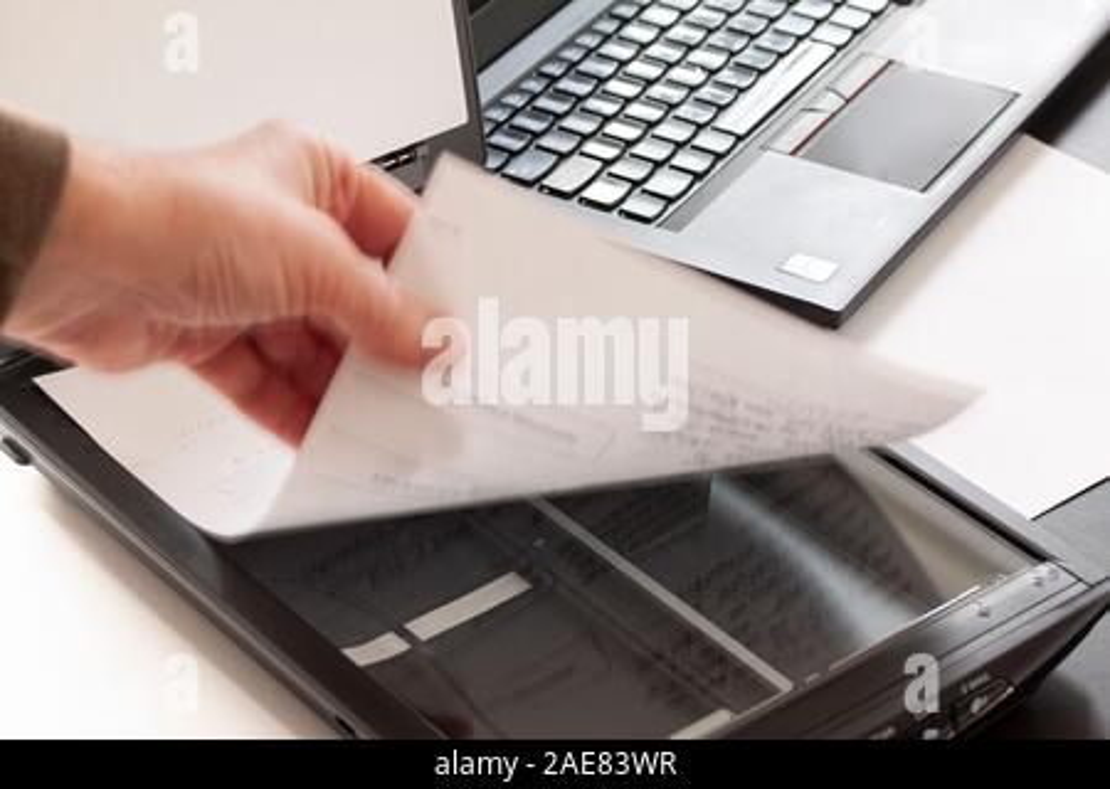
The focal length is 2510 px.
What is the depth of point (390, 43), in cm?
84.0
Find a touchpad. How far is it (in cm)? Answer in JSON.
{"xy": [906, 126], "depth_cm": 94.4}
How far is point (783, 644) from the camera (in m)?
0.71
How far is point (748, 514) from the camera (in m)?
0.74
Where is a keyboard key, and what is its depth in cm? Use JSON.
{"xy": [775, 89], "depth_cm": 96.7}
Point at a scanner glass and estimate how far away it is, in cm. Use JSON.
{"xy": [632, 597], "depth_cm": 72.1}
